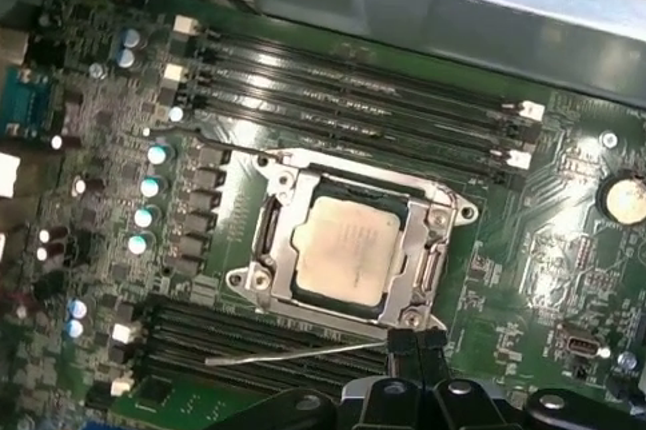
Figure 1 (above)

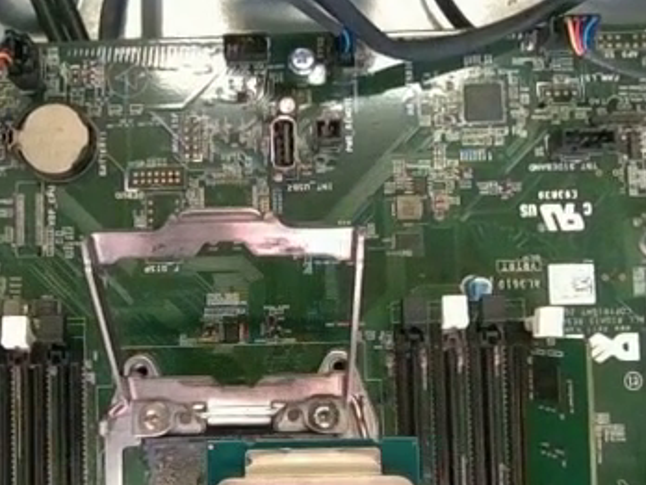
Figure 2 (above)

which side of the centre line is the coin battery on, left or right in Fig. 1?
right
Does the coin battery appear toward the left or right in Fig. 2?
left
